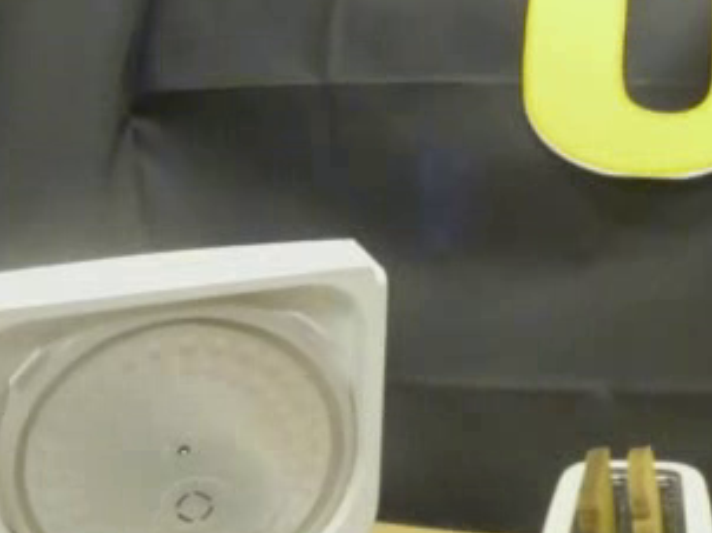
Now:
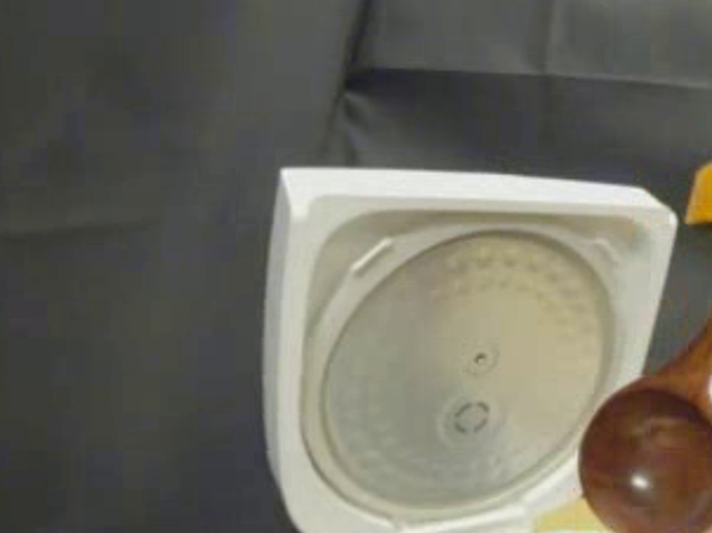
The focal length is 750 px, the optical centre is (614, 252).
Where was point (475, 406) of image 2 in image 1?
[194, 496]
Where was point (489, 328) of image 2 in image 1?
[184, 420]
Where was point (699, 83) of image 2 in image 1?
[490, 78]
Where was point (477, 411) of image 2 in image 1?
[198, 500]
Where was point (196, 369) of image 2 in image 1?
hidden
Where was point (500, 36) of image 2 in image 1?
[282, 45]
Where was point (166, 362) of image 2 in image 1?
out of view
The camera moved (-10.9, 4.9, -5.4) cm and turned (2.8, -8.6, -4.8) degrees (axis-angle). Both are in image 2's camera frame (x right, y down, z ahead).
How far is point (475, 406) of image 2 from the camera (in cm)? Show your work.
In image 1: (194, 496)
Lens distortion: too large to triangulate
Estimated depth ≈ 43.5 cm
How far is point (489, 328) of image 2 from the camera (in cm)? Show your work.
In image 1: (184, 420)
Lens distortion: too large to triangulate
Estimated depth ≈ 41.9 cm
